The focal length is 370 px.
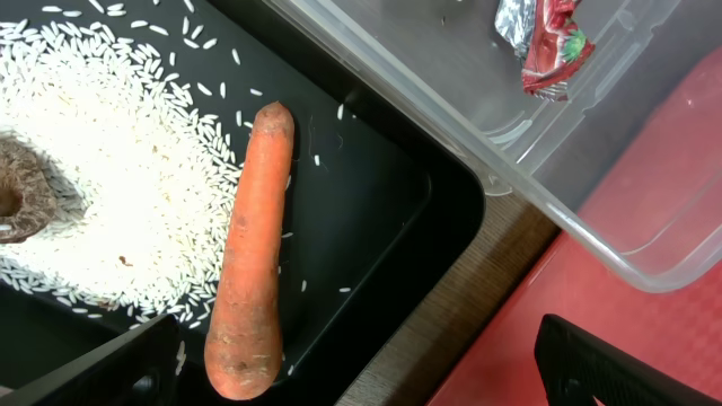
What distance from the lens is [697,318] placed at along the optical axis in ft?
0.92

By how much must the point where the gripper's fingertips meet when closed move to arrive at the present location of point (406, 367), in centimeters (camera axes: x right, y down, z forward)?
(3.1, 7.6, 15.0)

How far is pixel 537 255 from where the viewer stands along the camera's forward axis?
0.23m

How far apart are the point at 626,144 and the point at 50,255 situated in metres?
0.31

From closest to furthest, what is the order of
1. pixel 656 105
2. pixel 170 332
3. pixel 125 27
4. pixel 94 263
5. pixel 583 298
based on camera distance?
1. pixel 170 332
2. pixel 125 27
3. pixel 94 263
4. pixel 656 105
5. pixel 583 298

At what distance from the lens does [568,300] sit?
247mm

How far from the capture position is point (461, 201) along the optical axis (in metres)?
0.18

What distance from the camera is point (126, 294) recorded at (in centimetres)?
18.7

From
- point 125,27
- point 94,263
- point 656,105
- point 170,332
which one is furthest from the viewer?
point 656,105

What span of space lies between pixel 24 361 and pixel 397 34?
0.23 meters

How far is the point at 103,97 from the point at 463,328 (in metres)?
0.24

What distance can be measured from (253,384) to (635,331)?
27.5 centimetres

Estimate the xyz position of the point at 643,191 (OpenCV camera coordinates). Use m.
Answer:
(0.174, -0.008, 0.225)

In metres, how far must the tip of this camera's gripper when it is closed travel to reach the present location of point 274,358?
0.10

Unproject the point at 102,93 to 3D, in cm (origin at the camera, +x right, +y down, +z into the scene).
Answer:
(-11.2, -4.8, 15.5)

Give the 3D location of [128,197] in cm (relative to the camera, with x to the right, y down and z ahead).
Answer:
(-11.0, -0.3, 17.0)

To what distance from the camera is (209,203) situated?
179 mm

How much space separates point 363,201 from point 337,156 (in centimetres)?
2.8

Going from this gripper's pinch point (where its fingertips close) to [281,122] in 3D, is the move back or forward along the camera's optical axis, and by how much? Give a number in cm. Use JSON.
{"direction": "forward", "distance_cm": 6.5}

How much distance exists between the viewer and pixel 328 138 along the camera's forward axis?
0.594 ft

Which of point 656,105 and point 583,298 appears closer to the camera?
point 656,105

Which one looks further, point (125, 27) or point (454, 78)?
point (454, 78)

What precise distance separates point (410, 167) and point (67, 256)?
0.17 meters

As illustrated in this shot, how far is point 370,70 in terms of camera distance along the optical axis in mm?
79

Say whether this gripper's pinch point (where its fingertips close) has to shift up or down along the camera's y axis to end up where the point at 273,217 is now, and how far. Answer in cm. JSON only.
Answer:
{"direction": "up", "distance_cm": 2.8}

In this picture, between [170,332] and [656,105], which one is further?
[656,105]

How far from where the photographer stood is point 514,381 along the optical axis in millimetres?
265
